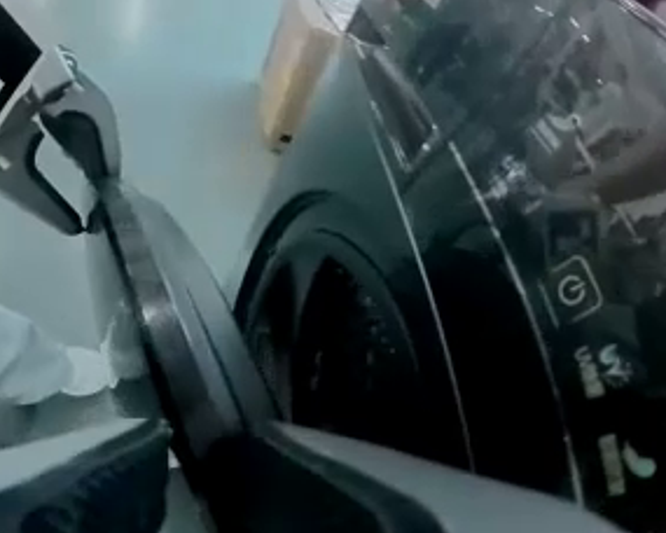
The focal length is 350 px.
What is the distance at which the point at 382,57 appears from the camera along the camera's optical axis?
9.95 inches

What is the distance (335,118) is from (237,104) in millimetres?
1264

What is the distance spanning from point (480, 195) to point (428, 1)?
0.14 metres

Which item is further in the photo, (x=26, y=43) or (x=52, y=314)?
(x=52, y=314)

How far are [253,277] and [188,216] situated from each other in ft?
2.06

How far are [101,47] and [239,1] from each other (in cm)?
125.2

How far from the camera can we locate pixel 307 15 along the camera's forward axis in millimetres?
1002

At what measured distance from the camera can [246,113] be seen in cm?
137.8

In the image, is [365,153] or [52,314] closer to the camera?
[365,153]

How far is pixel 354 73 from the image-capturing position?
0.29m

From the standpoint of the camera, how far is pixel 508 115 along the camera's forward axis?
15.9 cm

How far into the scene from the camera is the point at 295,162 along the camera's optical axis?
39.9 cm

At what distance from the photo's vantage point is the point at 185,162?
1098mm

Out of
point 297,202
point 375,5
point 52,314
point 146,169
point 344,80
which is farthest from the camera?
point 146,169

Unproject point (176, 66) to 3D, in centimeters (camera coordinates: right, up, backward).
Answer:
(-65.8, 92.4, -135.0)

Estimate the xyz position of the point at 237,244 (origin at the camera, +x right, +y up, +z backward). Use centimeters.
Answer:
(-28.5, 6.7, -104.1)

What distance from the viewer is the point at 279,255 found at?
43.3 centimetres

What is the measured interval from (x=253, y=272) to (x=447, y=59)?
1.207 ft

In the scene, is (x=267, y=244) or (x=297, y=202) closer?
(x=297, y=202)

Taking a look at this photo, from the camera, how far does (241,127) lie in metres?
1.32

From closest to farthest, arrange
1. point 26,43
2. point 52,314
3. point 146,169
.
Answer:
point 26,43, point 52,314, point 146,169

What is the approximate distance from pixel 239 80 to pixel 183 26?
56.3cm

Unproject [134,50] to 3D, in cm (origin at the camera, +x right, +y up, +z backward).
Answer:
(-85.5, 102.6, -128.5)
